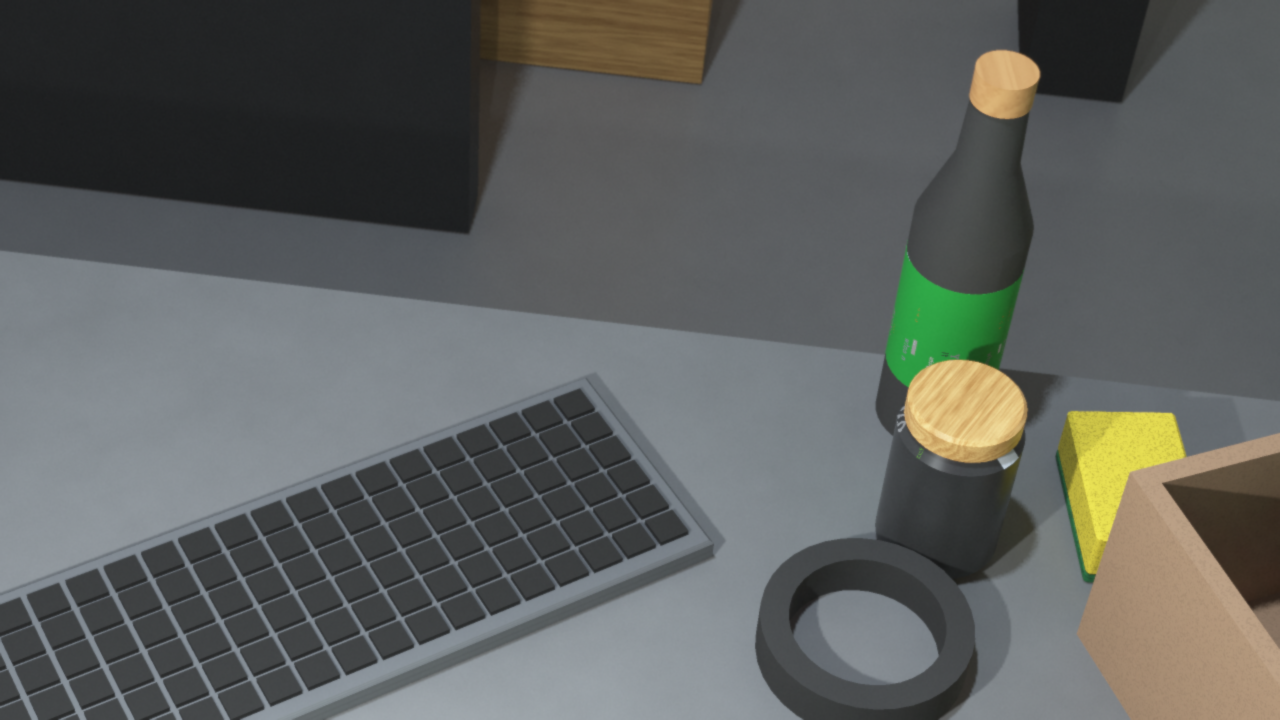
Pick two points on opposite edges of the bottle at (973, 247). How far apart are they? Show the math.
Real size ≈ 5.8 cm
Endpoints: (909, 234), (1026, 258)
Size in the image = √((1026 − 909)² + (258 − 234)²) = 119 px
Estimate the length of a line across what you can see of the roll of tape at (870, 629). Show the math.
Real size ≈ 10.5 cm
Endpoints: (757, 629), (974, 629)
Size in the image = 974 − 757 = 217 px
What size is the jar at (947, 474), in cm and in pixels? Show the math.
Real size ≈ 10.1 cm
Endpoints: (925, 557), (979, 363)
Size in the image = √((979 − 925)² + (557 − 363)²) = 201 px
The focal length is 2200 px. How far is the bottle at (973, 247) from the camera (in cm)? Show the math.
Depth = focal length × real size / size in the image = 2200 × 5.8 / 119 = 107.2 cm
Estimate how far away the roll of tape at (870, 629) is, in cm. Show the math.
Depth = focal length × real size / size in the image = 2200 × 10.5 / 217 = 106.5 cm
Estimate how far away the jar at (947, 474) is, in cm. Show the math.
Depth = focal length × real size / size in the image = 2200 × 10.1 / 201 = 110.5 cm
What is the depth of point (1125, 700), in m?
1.053
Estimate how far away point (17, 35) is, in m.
2.062
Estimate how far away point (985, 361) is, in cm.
112.6
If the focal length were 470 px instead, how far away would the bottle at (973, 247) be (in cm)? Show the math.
Depth = focal length × real size / size in the image = 470 × 5.8 / 119 = 22.9 cm
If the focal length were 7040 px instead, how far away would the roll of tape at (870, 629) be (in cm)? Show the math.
Depth = focal length × real size / size in the image = 7040 × 10.5 / 217 = 340.6 cm
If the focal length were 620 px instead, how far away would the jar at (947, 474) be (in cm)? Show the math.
Depth = focal length × real size / size in the image = 620 × 10.1 / 201 = 31.2 cm
